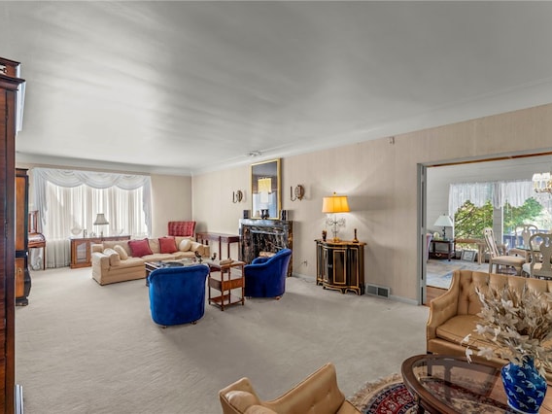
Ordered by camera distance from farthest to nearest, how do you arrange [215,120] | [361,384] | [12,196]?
[215,120] > [361,384] > [12,196]

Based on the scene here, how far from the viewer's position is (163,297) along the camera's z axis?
3.52 meters

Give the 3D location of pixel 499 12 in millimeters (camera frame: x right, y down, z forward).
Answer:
(1515, -1327, 2006)

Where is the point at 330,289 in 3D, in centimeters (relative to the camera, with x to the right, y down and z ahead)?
(97, 147, 518)

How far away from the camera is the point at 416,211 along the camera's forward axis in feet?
14.5

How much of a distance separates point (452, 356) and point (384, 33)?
8.39ft

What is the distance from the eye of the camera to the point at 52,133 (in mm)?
4844

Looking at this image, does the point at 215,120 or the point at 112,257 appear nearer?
the point at 215,120

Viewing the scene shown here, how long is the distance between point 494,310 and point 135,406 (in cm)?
248

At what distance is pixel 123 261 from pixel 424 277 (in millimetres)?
5624

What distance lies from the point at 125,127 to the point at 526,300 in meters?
5.12

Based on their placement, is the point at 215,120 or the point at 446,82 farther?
the point at 215,120

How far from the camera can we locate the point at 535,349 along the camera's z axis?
4.72ft

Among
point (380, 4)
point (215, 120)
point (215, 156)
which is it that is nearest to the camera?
point (380, 4)

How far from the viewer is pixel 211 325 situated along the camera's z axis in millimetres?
3639

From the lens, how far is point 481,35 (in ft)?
7.47

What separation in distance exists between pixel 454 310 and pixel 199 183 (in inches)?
307

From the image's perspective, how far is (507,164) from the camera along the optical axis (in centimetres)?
812

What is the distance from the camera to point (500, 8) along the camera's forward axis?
196 centimetres

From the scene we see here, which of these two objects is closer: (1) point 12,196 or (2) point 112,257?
(1) point 12,196

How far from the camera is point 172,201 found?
9.12 metres

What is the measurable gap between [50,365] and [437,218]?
995 cm

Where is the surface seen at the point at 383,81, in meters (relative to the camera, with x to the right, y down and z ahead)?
(1.12, -1.32, 3.05)
